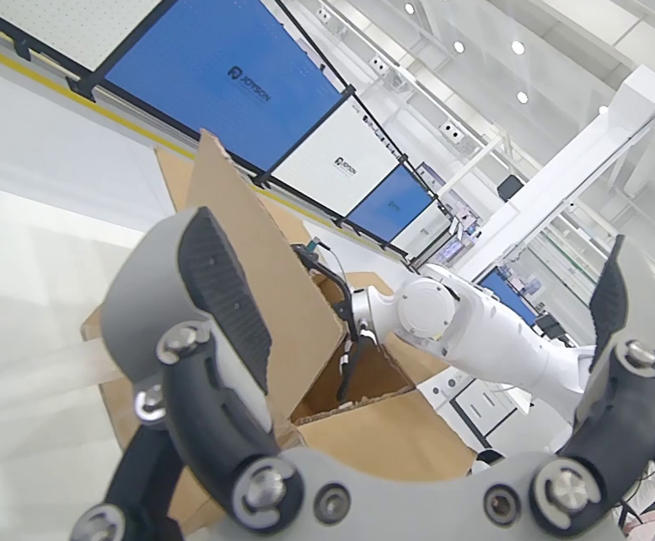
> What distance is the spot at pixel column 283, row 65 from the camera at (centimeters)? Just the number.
287
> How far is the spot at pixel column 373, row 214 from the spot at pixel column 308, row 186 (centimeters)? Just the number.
123
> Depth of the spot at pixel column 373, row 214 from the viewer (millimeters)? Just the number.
5044
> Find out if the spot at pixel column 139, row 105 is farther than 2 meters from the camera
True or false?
true
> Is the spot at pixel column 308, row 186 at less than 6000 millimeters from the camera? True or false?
true
